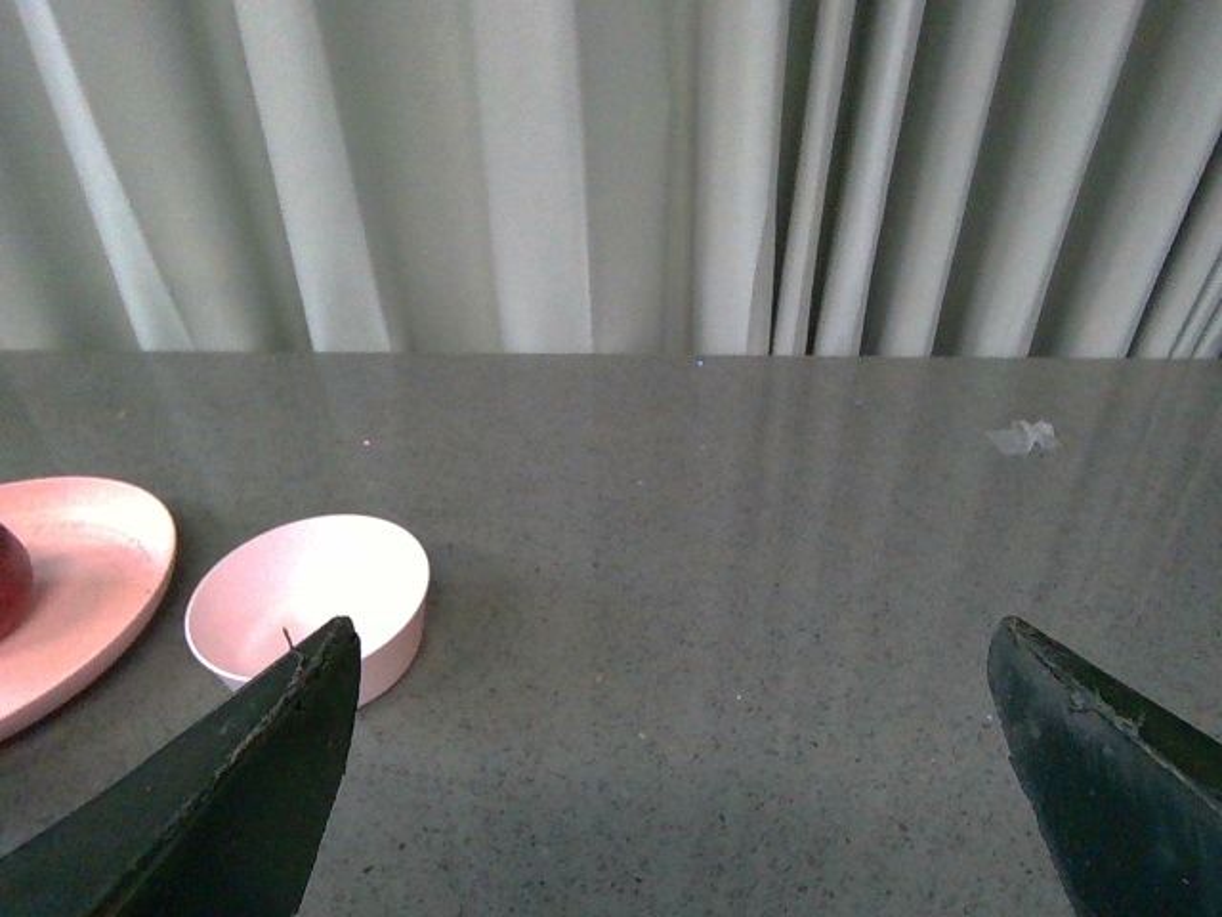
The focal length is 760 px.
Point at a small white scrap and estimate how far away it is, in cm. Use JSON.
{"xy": [1016, 440], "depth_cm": 59.5}
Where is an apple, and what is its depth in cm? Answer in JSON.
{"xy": [14, 558], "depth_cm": 42.4}
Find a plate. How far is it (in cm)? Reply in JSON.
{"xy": [100, 539], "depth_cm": 48.8}
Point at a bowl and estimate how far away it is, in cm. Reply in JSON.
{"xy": [312, 572], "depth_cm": 43.3}
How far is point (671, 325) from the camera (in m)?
0.735
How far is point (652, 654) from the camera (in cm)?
40.7
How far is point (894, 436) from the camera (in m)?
0.602
